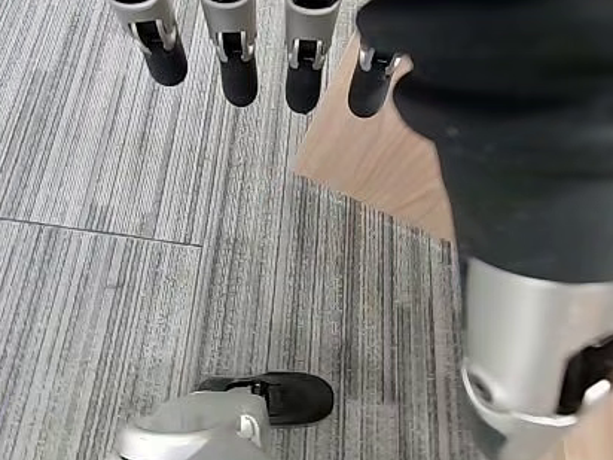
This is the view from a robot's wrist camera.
1. Taking depth into account, what's the distance between the point at 49,401 and the point at 101,151?
It's about 347 millimetres.
2. what depth is the point at 101,151 at
I'd say 667 millimetres.
3. Looking at this photo, what's the depth of the point at 49,401?
Around 549 millimetres.
4. How far away does the point at 226,240 sit from the point where this was shot?
Estimated at 668 millimetres.
5. distance from camera to the point at 222,173?
Approximately 700 millimetres.
6. Can you tell me which is farther away, the point at 360,228 or the point at 515,445?
I'd go with the point at 360,228.
7. In this image, is the point at 582,401 over 50 millimetres away from the camera?
yes
